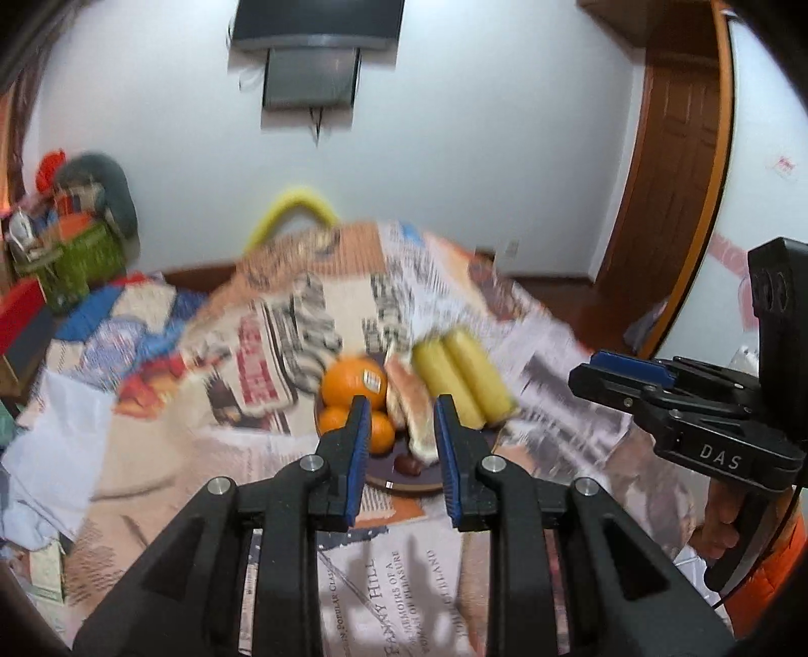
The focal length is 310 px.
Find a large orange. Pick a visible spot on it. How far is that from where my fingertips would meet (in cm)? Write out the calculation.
Where the fingertips would meet: pixel (404, 407), depth: about 13.1 cm
Large orange: pixel (349, 377), depth: about 28.4 cm
Forward = object depth - fingertip depth = 28.4 - 13.1 = 15.3 cm
Right of the fingertips: about -5.2 cm
Down from the fingertips: about 1.3 cm
Total distance = sqrt(forward^2 + right^2 + down^2) = sqrt(15.3^2 + (-5.2)^2 + 1.3^2) = 16.2 cm
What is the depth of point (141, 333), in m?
0.597
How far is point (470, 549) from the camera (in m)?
0.200
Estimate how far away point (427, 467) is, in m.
0.266
